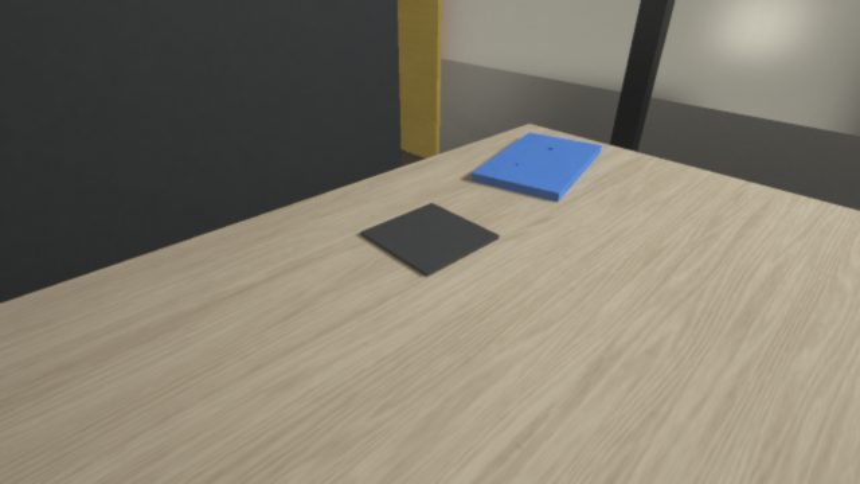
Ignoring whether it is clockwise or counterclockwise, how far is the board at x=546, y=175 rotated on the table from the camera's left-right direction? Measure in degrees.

58

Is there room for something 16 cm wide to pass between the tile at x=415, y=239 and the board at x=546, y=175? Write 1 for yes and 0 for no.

0

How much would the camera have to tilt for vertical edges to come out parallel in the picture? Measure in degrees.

31

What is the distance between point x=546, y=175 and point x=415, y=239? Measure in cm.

21

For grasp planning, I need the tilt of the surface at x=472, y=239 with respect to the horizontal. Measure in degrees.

1

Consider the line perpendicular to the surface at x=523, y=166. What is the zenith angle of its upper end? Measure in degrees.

0

